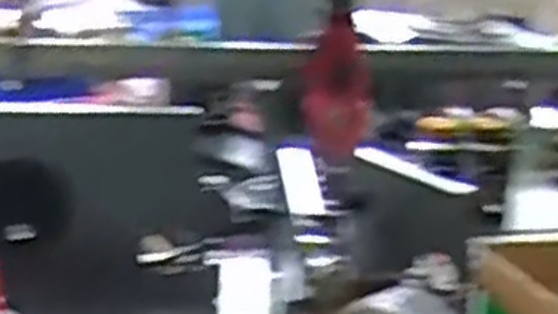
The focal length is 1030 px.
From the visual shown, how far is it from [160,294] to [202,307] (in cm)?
4.8

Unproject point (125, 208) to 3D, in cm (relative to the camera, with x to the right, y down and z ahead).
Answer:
(-16.6, 5.5, 110.9)

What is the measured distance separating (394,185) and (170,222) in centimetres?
24.5

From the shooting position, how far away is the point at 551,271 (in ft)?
3.64

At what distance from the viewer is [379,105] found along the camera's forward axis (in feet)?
6.21

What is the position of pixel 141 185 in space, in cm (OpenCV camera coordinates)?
(-14.8, 3.1, 110.4)

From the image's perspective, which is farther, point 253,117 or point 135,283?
point 253,117

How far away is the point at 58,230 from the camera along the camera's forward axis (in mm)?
1106

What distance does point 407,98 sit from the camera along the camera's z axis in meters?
1.82

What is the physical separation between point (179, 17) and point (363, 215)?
3.613ft

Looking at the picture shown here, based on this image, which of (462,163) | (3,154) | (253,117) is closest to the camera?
(3,154)

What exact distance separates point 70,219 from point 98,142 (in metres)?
0.09

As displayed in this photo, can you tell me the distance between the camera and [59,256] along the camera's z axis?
1.11 m

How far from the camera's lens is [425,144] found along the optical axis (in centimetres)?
146.6

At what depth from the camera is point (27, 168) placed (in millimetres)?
1084

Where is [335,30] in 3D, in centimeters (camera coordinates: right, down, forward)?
(3.9, -8.7, 70.6)

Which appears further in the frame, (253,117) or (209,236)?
(253,117)

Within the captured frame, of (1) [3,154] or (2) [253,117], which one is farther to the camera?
(2) [253,117]

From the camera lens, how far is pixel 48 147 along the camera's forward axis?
3.547ft

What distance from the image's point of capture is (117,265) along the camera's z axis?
3.677ft

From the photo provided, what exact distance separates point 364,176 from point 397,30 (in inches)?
49.83

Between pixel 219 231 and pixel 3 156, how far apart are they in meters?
0.24

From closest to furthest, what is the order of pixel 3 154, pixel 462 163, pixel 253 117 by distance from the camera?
1. pixel 3 154
2. pixel 462 163
3. pixel 253 117
